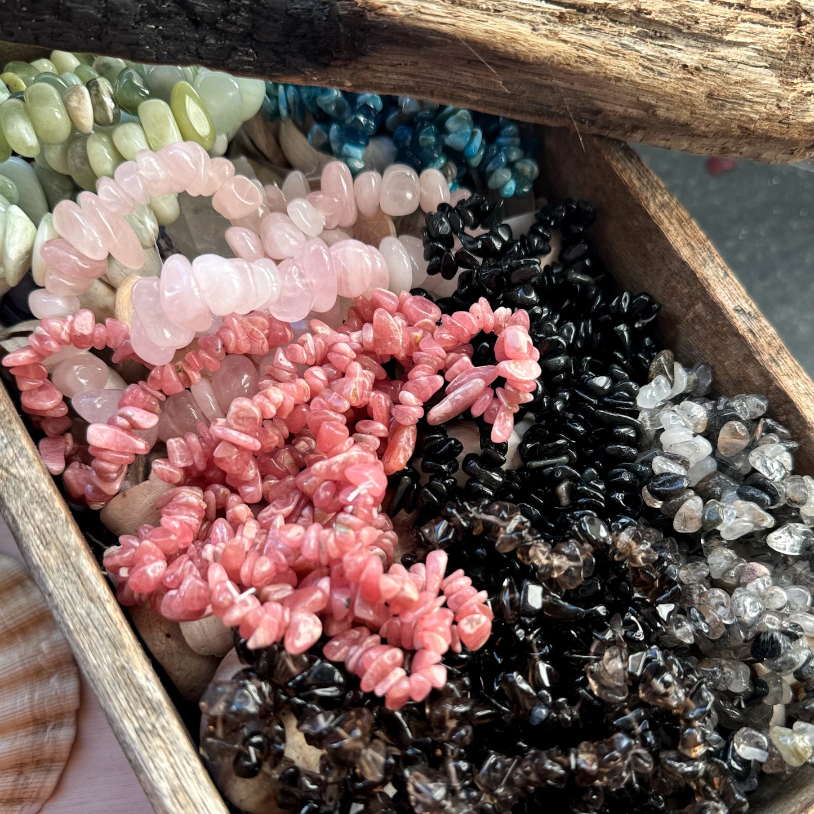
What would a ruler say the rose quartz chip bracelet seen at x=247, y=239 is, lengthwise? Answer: Somewhere around 0.07 m.
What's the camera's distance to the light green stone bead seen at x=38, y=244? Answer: I'd say 0.19 m.
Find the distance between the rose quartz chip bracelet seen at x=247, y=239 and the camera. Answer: The rose quartz chip bracelet seen at x=247, y=239 sits about 0.20 m away.
